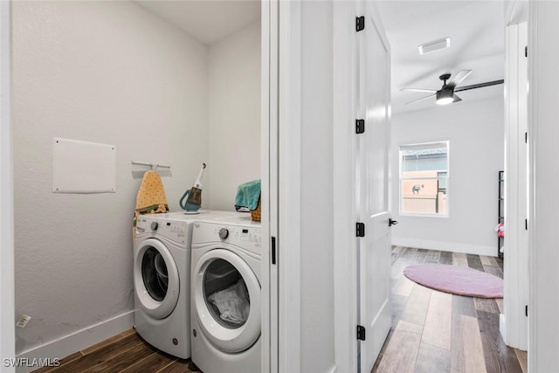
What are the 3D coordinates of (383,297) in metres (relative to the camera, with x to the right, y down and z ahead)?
(0.75, 0.80, 1.82)

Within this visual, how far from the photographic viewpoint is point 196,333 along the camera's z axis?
1549mm

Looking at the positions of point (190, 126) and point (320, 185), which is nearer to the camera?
point (320, 185)

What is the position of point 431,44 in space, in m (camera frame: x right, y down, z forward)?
(1.58, -1.48, 2.63)

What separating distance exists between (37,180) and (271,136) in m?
1.65

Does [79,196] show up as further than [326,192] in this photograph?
Yes

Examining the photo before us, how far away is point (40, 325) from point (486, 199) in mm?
5663

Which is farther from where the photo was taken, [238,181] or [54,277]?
[238,181]

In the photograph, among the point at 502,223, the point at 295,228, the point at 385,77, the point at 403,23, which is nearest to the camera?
the point at 295,228

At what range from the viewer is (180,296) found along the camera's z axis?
5.30 ft

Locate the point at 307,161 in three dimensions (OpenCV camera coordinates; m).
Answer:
(0.13, -0.12, 1.15)

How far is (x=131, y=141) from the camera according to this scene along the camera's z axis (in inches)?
83.1

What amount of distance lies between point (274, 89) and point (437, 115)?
184 inches

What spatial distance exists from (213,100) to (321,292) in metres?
2.28

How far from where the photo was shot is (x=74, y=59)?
180cm

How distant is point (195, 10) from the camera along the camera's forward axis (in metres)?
2.24

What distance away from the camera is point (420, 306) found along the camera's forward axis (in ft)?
7.89

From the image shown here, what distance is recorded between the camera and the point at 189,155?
2.57 metres

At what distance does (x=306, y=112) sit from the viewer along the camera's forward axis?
1.15m

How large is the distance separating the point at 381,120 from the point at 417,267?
2694mm

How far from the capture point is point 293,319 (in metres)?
1.01

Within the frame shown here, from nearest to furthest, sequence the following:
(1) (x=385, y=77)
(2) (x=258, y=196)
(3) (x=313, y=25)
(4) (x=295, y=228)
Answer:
(4) (x=295, y=228)
(3) (x=313, y=25)
(2) (x=258, y=196)
(1) (x=385, y=77)

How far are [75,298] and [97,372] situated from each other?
0.53 meters
